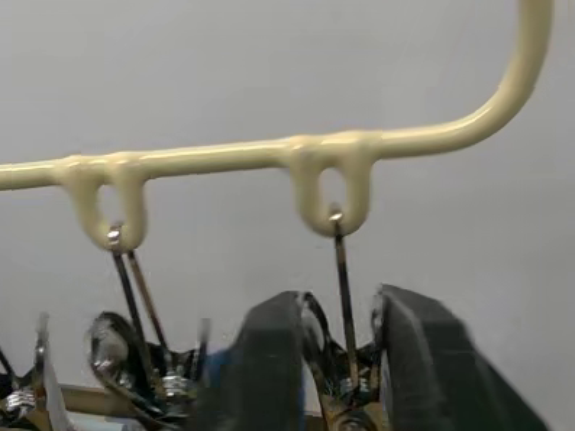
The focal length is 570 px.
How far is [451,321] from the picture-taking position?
84mm

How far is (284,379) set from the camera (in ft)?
0.237

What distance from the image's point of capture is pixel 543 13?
0.326ft

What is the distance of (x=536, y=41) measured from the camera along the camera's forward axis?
0.334 feet

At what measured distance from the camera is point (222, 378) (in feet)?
0.242

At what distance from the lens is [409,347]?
0.080 meters

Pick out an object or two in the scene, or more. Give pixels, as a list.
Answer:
- end clip (345, 423)
